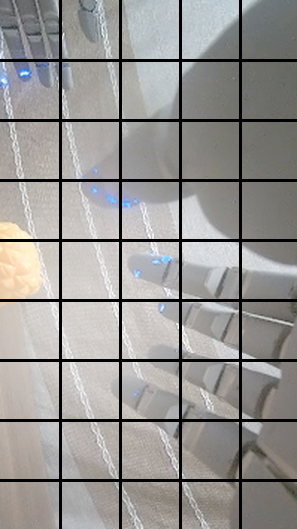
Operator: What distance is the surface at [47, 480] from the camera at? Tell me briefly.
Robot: The surface at [47, 480] sits about 558 millimetres away.
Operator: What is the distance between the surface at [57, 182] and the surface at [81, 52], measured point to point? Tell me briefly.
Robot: I get 306 millimetres.
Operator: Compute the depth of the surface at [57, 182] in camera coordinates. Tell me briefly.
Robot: Looks like 750 millimetres.
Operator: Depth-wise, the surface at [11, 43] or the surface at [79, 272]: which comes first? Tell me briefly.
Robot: It's the surface at [11, 43].
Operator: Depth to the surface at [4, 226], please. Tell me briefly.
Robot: Roughly 350 millimetres from the viewpoint.
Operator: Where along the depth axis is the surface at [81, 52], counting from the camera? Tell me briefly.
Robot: Its depth is about 844 millimetres.
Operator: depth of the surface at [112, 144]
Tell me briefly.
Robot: Maybe 779 millimetres.
